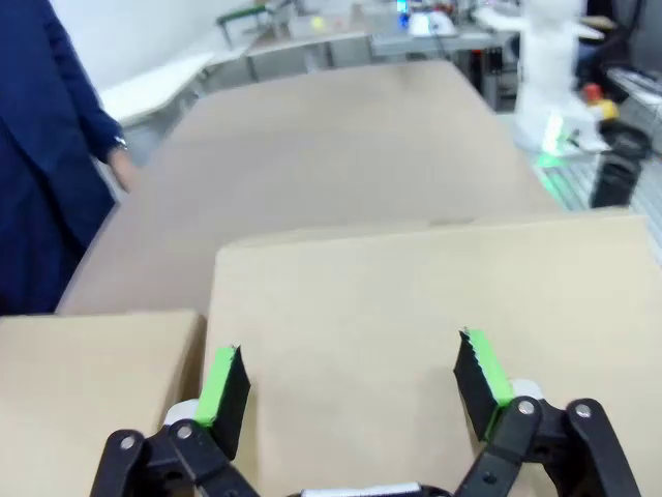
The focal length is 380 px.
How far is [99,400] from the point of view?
0.175 metres

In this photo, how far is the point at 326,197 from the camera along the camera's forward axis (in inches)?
17.00

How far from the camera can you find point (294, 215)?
41.6 cm

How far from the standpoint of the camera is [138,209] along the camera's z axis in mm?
491

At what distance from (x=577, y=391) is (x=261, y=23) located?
7.288 ft

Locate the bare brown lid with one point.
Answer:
(352, 291)

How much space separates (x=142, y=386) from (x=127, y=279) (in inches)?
9.69

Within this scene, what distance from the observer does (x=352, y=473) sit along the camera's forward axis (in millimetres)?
122

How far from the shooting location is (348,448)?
12.8 cm

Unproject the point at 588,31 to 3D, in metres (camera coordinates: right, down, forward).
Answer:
(1.224, -1.058, 1.253)

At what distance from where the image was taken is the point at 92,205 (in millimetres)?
474

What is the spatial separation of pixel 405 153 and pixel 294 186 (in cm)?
15.4

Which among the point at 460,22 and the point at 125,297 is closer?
the point at 125,297

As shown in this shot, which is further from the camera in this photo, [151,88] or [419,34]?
[419,34]

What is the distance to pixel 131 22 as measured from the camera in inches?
77.74

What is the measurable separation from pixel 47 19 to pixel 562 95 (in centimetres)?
89.5

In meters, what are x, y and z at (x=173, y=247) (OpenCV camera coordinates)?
(-0.183, -0.007, 0.411)

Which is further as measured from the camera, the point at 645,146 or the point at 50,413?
the point at 645,146
